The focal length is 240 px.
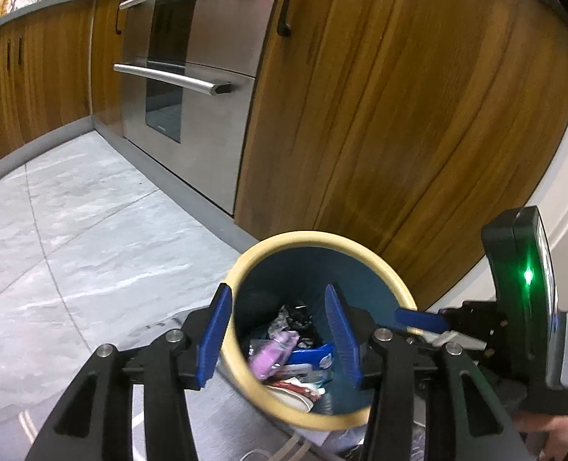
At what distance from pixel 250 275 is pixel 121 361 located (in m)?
0.232

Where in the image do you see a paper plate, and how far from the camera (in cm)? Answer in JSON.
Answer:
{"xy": [291, 395], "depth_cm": 32.5}

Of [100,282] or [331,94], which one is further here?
[100,282]

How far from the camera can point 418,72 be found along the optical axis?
0.699 feet

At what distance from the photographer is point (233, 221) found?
22.27 inches

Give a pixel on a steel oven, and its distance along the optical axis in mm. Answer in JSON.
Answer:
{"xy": [185, 102], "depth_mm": 453}

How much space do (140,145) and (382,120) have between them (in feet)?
2.362

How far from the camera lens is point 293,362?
0.361 metres

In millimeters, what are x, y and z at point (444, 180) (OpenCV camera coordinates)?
(209, -65, 262)

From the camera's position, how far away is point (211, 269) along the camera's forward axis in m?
0.572

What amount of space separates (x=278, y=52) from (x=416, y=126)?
22.6 cm

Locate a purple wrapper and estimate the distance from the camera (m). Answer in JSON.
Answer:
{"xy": [274, 352], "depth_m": 0.337}

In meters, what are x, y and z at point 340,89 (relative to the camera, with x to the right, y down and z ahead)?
(0.077, -0.190, 0.283)

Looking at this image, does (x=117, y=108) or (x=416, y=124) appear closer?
(x=416, y=124)

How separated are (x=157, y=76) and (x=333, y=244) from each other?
0.498 meters

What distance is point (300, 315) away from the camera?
41.5 cm

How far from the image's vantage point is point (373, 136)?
11.52 inches

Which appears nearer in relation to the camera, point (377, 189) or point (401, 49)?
point (401, 49)

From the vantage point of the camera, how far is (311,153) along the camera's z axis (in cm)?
36.0

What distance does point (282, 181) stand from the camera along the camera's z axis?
1.375ft
